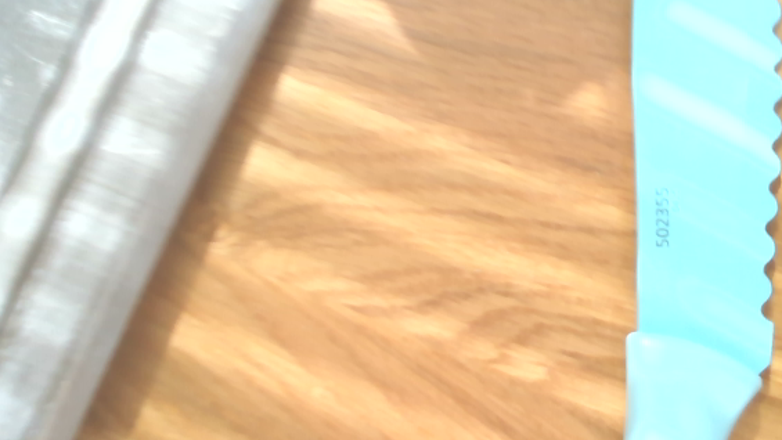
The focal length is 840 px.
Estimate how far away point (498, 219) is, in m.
0.216
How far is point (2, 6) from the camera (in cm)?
21.6
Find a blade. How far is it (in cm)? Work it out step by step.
Position in the image: (709, 89)
Opposite edges: (634, 123), (781, 123)
Size in pixels = 781 - 634 = 147 px
Physical size ≈ 3.7 cm
Depth = focal length · physical size / size in pixels = 840 · 3.7 / 147 = 21.1 cm
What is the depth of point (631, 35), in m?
0.217
